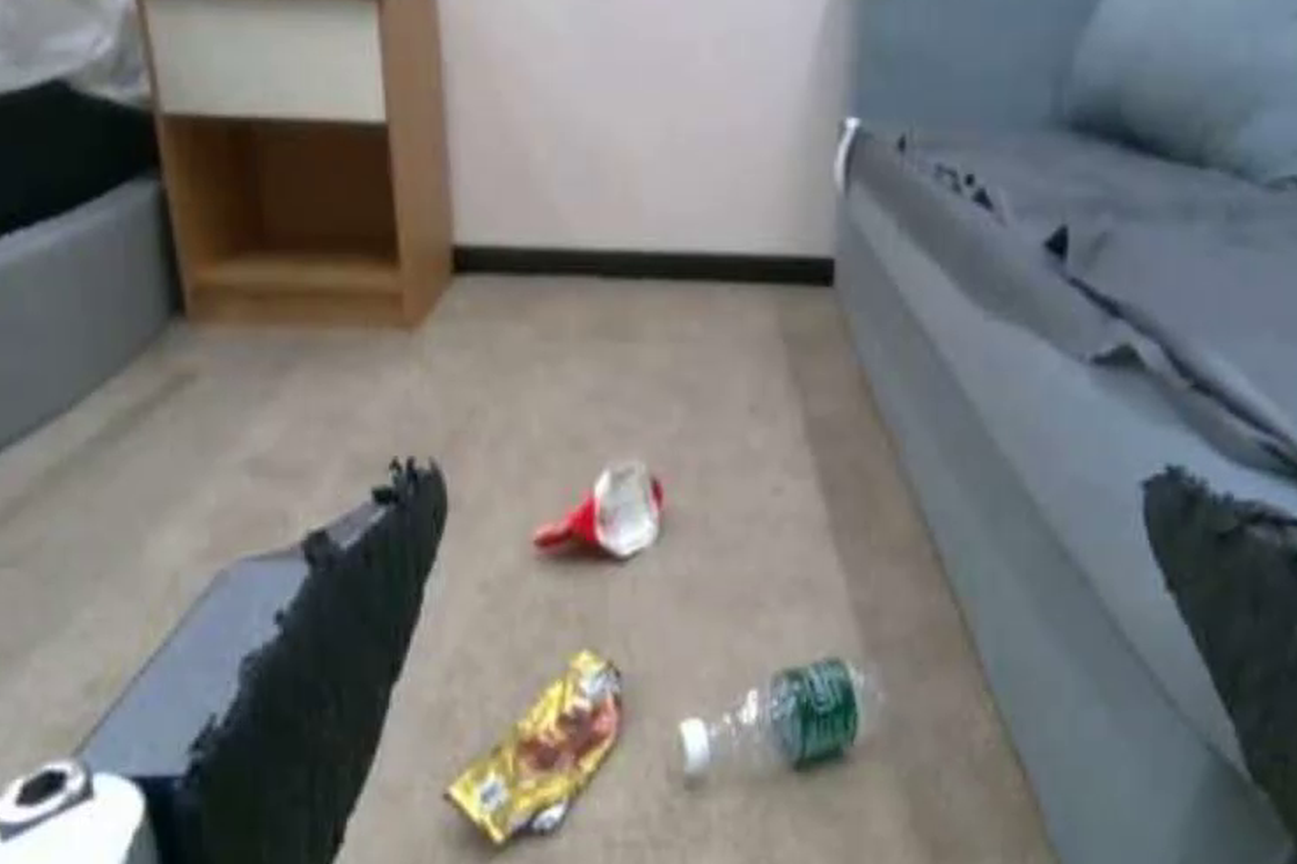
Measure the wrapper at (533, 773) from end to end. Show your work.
True size: about 16.8 cm
Edges: (479, 831), (621, 682)
Size in pixels = sqrt((621 - 479)^2 + (831 - 682)^2) = 206 px
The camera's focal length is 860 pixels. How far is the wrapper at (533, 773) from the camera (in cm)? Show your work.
Depth = focal length * true size / size in pixels = 860 * 16.8 / 206 = 70.1 cm
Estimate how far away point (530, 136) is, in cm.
177.8
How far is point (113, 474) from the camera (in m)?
1.085
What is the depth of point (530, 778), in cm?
68.8
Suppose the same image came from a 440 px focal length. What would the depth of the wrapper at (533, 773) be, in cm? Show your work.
Depth = focal length * true size / size in pixels = 440 * 16.8 / 206 = 35.9 cm
